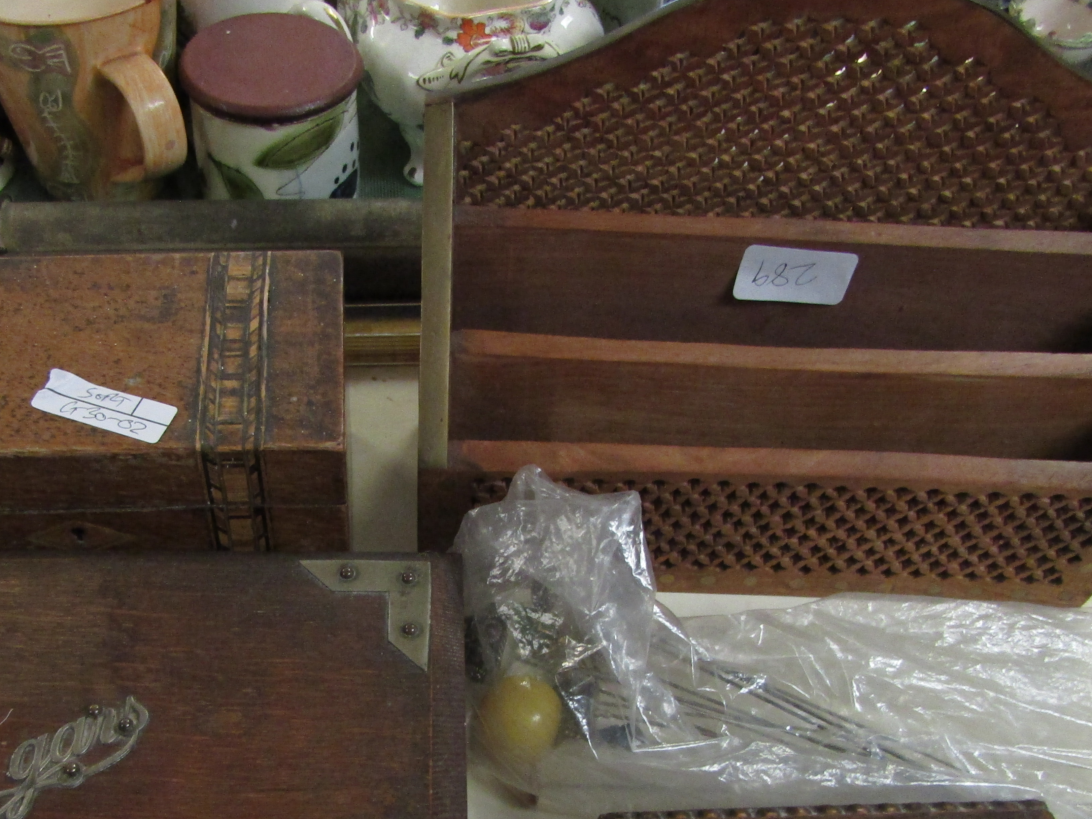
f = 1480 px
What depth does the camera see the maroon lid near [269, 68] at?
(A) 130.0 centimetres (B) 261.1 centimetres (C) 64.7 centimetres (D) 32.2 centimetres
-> (C)
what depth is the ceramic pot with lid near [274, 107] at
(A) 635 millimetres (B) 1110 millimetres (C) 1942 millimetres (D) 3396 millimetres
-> (A)
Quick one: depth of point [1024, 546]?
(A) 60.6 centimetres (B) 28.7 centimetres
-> (A)
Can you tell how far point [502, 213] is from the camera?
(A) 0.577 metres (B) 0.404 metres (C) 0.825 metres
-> (A)
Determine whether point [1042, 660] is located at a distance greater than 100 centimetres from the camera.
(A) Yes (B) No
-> (B)
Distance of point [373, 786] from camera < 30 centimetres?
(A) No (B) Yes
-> (A)
